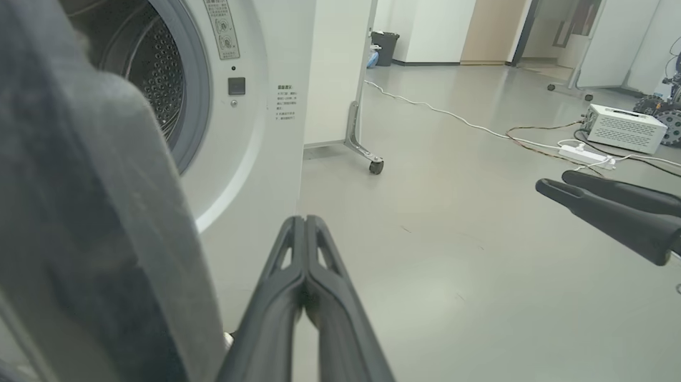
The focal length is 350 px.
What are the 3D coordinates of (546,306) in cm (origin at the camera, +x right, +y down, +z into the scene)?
(46.3, 26.2, 85.3)

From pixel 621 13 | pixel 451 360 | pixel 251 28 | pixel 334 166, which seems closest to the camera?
pixel 251 28

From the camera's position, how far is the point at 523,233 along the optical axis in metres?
1.110

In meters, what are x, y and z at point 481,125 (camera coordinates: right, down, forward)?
(0.768, -0.363, 2.002)

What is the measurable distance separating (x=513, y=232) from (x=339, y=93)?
71.3cm

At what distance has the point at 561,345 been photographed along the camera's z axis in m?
0.763

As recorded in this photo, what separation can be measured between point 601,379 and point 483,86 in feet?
8.226

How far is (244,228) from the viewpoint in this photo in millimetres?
493

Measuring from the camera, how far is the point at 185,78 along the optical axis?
369 mm

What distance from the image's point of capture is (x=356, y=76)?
126.6 cm

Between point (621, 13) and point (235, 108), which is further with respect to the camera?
point (621, 13)

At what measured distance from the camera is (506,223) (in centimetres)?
114.9

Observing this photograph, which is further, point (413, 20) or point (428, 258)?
point (413, 20)

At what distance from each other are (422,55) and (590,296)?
8.960 ft

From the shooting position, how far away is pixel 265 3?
1.189ft

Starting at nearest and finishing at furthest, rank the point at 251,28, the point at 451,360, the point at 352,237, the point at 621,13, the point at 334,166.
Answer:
the point at 251,28
the point at 451,360
the point at 352,237
the point at 334,166
the point at 621,13

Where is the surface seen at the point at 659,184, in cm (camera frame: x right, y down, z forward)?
(140.3, -3.0, 165.1)

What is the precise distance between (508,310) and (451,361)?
0.220m

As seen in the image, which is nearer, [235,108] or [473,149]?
[235,108]

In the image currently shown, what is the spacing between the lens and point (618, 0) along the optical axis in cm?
270.0

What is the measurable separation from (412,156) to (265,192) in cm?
112.8

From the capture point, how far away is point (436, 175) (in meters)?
1.388

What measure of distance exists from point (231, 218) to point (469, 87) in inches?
103.86
